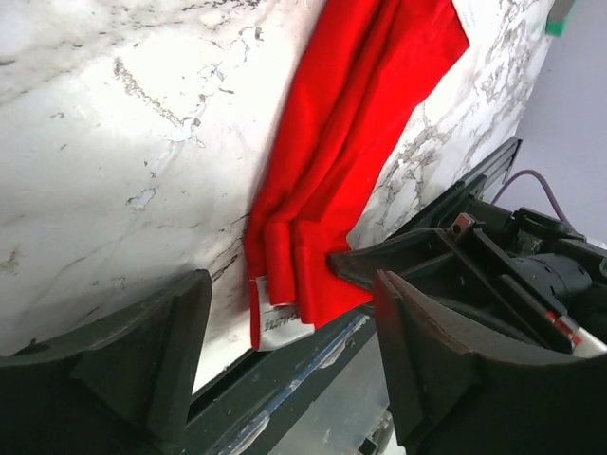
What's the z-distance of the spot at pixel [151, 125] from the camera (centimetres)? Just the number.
10.8

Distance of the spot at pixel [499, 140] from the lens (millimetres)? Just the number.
569

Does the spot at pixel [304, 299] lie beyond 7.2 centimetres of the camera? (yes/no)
Yes.

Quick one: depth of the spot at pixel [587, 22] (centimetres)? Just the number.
56.5

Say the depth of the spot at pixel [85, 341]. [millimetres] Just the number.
77

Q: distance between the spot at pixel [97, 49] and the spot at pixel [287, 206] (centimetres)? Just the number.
9.4

